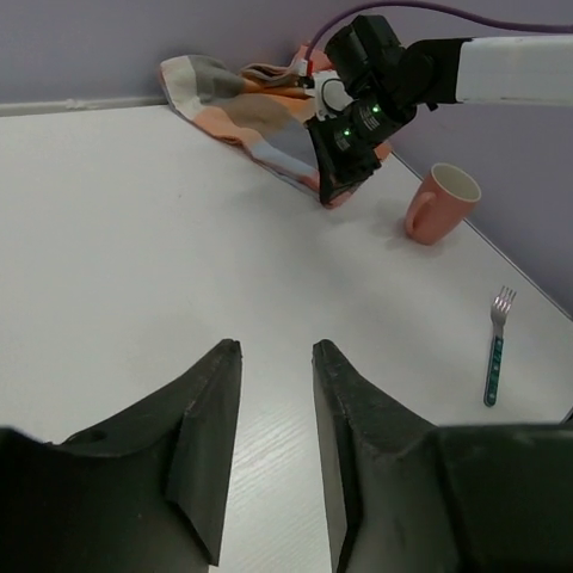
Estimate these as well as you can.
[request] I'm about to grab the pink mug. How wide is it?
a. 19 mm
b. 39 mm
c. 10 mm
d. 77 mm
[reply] d
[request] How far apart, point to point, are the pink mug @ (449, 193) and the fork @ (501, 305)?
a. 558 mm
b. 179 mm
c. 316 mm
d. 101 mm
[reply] b
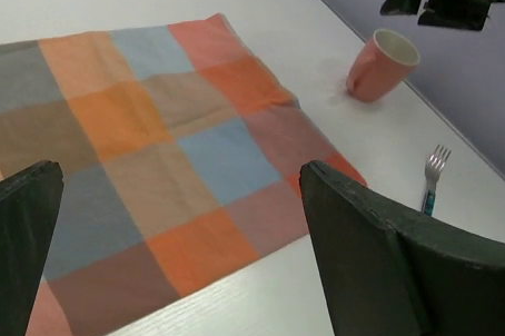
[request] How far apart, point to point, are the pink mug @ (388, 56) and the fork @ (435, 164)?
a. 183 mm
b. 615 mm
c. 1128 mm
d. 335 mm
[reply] a
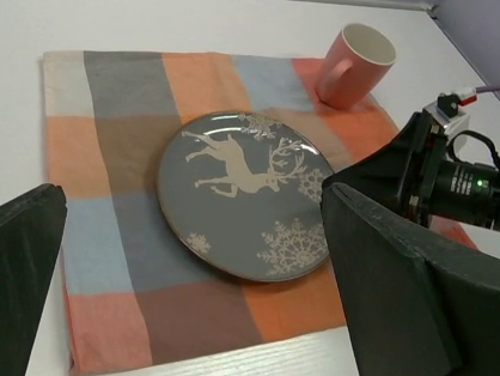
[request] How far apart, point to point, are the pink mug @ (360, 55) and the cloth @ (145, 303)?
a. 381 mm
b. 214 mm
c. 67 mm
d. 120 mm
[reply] a
